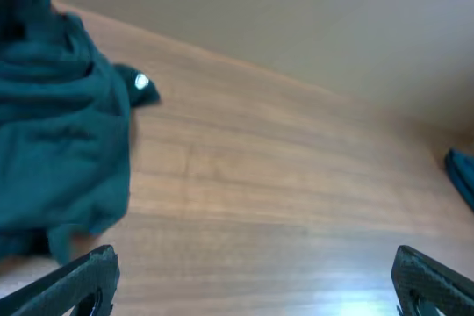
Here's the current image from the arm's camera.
Input: Given the gripper's current pointing direction, how far ahead of the fingertips is the small white logo? Measure in mm. Return JSON.
Output: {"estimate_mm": 307}
Input: left or right of the jaws: the garment at (53,101)
Return JSON.
Output: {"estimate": "left"}
Input: Which way to the small white logo from the tool tip, left or right? Return JSON.
Output: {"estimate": "left"}
Input: What's the camera depth reading for the garment at (53,101)? Measure in mm. Return JSON.
Output: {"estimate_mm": 242}
